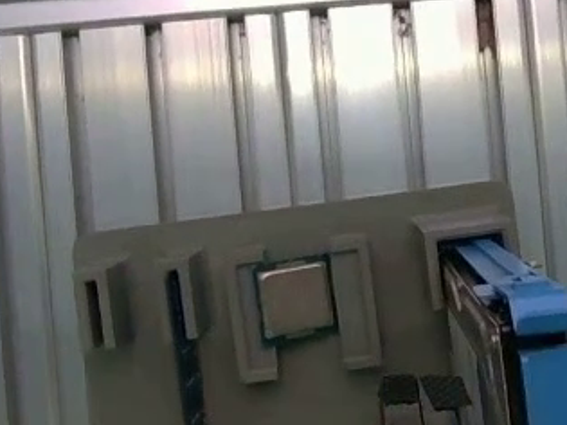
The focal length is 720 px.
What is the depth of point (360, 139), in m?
0.344
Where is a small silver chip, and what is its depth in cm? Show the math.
Position in the image: (294, 290)
Opposite edges: (289, 263), (300, 334)
Span in pixels = √((300 − 289)² + (334 − 263)²) = 72 px
True span ≈ 3.3 cm
Distance = focal length × true span ÷ span in pixels = 720 × 3.3 ÷ 72 = 33.0 cm
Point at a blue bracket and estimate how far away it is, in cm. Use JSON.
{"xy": [562, 377], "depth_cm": 18.2}
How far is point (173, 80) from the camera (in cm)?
34.3
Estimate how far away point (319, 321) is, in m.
0.324
